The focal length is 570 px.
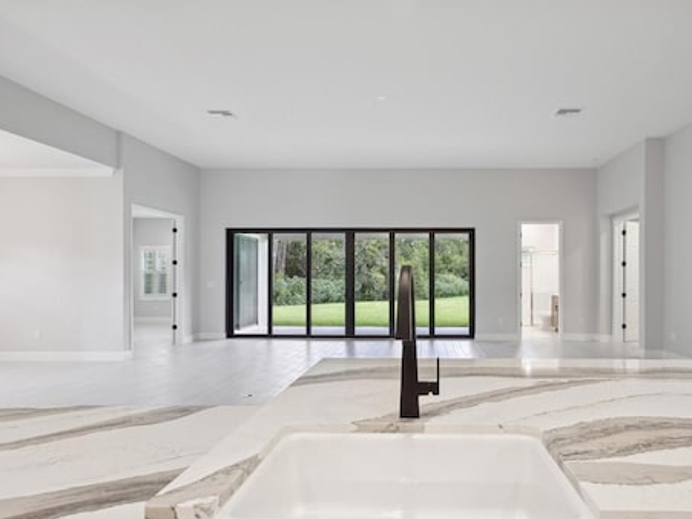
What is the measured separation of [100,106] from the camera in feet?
22.2

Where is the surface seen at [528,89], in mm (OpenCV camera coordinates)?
(1852, -1714, 5689)

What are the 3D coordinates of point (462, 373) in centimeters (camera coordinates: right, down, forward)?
(36, 35, 171)

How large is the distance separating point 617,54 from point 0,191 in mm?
7843

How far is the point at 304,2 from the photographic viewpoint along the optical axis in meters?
4.02

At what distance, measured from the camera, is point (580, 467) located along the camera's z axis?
86 centimetres

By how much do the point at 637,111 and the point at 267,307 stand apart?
22.4 feet

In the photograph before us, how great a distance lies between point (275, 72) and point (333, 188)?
494 centimetres

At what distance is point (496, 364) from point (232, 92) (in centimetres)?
500

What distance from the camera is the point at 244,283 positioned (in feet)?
34.9

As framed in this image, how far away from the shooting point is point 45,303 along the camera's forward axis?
26.5ft

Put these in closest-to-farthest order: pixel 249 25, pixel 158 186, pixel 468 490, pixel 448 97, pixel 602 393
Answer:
pixel 468 490 → pixel 602 393 → pixel 249 25 → pixel 448 97 → pixel 158 186

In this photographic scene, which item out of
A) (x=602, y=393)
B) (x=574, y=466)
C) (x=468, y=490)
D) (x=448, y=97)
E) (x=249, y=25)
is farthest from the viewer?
(x=448, y=97)

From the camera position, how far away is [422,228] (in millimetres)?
10092

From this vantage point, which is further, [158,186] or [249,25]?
[158,186]

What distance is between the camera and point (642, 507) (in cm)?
71

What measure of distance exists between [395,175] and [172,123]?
163 inches

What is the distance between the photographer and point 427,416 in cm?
120

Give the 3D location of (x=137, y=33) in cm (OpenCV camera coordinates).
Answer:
(-161, -175, 463)

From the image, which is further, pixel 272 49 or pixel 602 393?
pixel 272 49

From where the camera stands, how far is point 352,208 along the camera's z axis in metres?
10.3

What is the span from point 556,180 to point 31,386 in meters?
8.40
